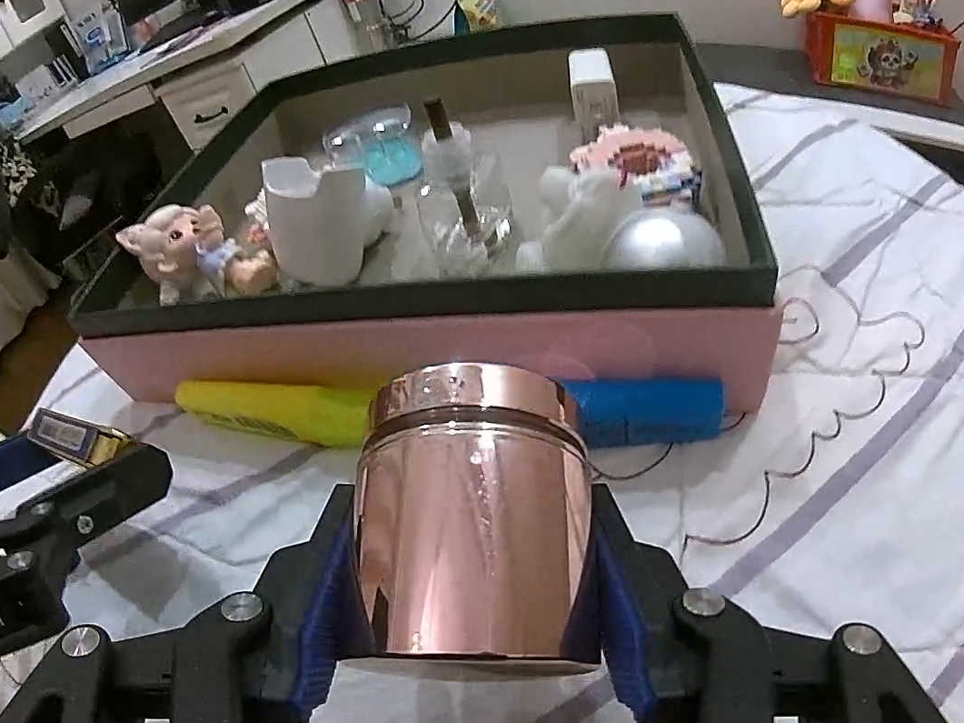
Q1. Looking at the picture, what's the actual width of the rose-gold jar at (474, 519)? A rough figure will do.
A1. Around 4 cm

